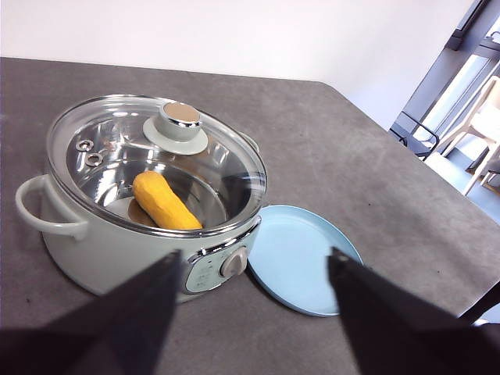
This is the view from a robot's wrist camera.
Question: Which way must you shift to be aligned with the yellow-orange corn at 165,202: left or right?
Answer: left

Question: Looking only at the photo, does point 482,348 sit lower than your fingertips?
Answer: yes

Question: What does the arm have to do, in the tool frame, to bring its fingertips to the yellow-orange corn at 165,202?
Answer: left: 10.5 cm, down: 8.8 cm, forward: 26.4 cm

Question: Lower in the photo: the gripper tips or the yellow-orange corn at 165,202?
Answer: the gripper tips

